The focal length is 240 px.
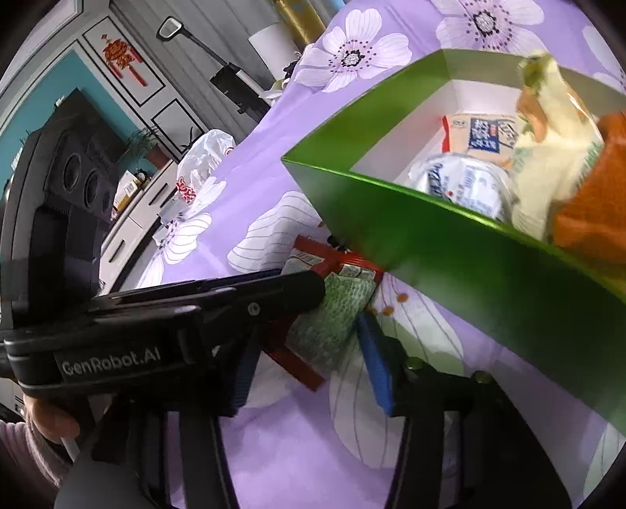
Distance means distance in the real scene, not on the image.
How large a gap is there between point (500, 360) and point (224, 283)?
147 millimetres

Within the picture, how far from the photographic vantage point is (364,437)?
85 millimetres

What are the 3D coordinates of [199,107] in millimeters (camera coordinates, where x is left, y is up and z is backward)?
(1037, 1340, -1725)

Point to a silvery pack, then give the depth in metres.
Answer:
(466, 184), 0.085 metres

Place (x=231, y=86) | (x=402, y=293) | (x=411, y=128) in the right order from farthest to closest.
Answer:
(x=231, y=86)
(x=411, y=128)
(x=402, y=293)

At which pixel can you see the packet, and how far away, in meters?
(332, 314), 0.123 meters

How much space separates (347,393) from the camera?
103 mm

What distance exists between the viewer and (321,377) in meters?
0.113

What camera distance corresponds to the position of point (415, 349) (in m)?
0.101

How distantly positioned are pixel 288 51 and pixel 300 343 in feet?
3.636

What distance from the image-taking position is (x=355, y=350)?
0.378 ft

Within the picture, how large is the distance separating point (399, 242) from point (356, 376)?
0.068 metres

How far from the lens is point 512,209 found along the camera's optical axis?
0.226 feet

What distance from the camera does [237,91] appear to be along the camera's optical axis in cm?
98.7

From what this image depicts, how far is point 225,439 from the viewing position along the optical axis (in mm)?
109

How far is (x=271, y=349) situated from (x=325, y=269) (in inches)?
2.14

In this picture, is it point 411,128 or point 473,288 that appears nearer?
point 473,288

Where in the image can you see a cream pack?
(556,157)

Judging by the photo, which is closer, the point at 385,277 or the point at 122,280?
the point at 385,277

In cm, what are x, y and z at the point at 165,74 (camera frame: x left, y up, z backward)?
(134.9, 164.7, -142.4)
